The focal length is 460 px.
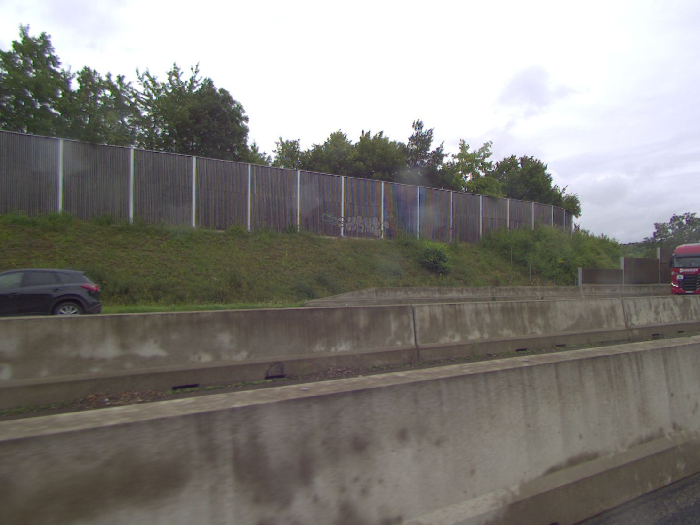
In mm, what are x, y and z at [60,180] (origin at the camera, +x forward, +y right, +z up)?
(28007, -17716, 4842)

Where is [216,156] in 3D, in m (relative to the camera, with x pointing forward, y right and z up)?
(32.96, -9.53, 7.32)

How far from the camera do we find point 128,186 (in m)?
30.0

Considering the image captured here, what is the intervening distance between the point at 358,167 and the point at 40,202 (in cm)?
2350

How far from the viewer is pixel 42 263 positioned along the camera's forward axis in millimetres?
22848

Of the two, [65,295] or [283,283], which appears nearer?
[65,295]

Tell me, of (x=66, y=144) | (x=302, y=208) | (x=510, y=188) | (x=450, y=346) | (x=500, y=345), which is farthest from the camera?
(x=510, y=188)

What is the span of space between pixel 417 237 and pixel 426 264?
4.90m

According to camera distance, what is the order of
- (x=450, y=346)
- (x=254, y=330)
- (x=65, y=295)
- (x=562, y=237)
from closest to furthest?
1. (x=254, y=330)
2. (x=450, y=346)
3. (x=65, y=295)
4. (x=562, y=237)

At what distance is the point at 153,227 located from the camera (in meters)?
29.5

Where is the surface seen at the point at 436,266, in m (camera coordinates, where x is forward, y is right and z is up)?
(36.45, 6.73, -0.32)

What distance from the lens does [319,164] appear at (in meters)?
39.4

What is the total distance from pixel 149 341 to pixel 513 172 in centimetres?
5354

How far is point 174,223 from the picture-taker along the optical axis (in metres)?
30.0

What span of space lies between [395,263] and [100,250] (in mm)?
20103

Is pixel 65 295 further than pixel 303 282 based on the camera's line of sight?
No

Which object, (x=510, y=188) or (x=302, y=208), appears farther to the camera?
(x=510, y=188)

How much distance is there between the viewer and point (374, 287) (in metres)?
26.0

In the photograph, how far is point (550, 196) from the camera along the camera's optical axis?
53.9 m

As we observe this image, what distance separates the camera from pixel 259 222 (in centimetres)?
3465

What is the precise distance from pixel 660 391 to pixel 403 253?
3436cm

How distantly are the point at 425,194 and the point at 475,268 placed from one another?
8238 millimetres

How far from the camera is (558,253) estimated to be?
44.3 meters
